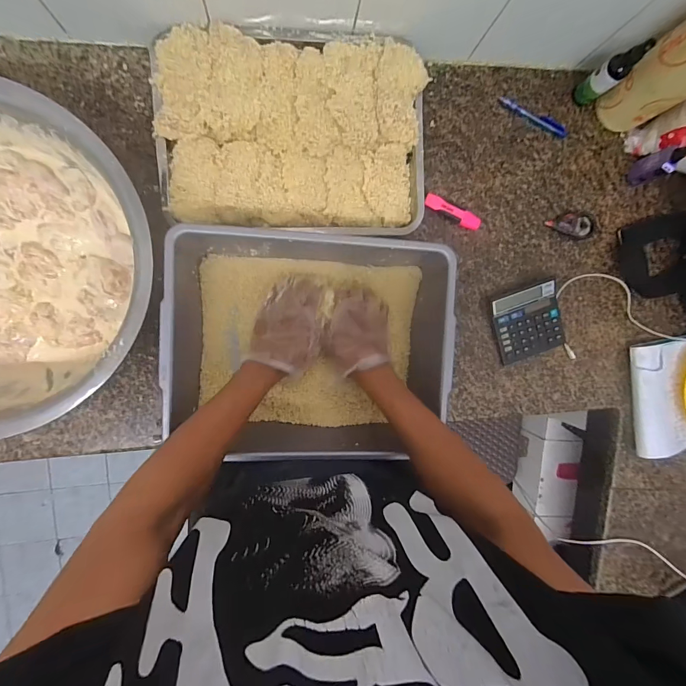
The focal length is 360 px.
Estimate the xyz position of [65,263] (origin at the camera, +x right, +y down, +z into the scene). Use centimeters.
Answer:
(-39.8, -11.4, 51.5)

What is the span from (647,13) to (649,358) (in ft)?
1.774

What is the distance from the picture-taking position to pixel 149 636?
20.9 centimetres

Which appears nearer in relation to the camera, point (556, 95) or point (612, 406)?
point (556, 95)

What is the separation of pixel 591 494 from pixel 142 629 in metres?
0.862

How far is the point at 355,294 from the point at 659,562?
0.852m

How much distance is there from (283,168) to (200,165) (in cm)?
11.7

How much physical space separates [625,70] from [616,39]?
50 mm

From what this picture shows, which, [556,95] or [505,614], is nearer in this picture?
[505,614]

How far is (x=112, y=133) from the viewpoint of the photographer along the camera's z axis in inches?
21.32

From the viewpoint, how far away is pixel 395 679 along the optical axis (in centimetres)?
17.6

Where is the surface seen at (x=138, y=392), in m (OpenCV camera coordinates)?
(-0.325, 0.078, 0.570)

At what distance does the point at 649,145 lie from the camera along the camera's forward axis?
63.8cm

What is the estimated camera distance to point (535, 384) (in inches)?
26.38

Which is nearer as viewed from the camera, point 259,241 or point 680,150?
point 259,241

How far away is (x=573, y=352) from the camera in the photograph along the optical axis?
673mm

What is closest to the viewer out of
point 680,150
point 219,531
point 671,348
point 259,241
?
point 219,531

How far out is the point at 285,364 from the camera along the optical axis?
0.522 metres

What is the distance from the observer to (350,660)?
0.608ft

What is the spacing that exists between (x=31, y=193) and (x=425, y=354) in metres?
0.615

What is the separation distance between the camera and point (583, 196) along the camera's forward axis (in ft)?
2.135

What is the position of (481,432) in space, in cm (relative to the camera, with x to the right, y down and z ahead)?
(37.4, 24.1, 97.3)

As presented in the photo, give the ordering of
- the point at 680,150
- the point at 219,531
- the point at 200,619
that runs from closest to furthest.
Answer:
1. the point at 200,619
2. the point at 219,531
3. the point at 680,150
